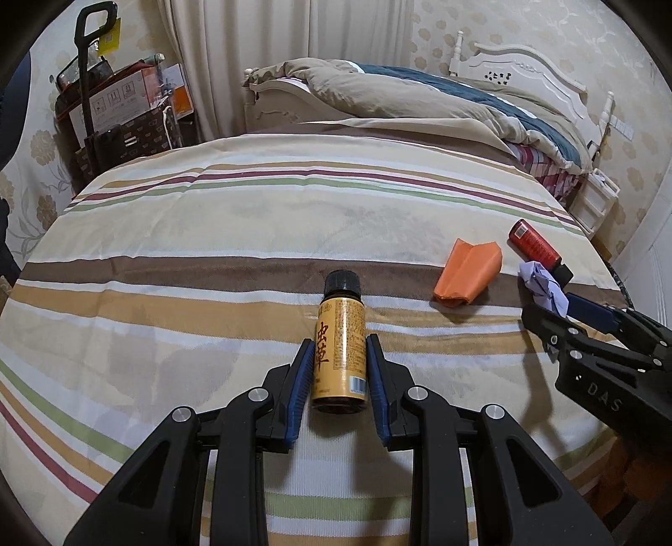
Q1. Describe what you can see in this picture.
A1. Your black gripper jaws are on either side of a small bottle on a striped cloth, with a few small items and another gripper to the right, and a bed, curtains and a piled-up luggage trolley in the background.

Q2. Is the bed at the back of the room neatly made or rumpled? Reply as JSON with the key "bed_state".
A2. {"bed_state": "rumpled"}

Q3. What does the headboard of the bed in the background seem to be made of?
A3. White-painted wood

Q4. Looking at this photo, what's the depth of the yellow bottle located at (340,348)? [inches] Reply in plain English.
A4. The yellow bottle located at (340,348) appears at a camera distance of 4.2 in.

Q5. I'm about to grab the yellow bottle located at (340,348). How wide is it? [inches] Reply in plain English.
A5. The physical width of the yellow bottle located at (340,348) comes out to 0.9 in.

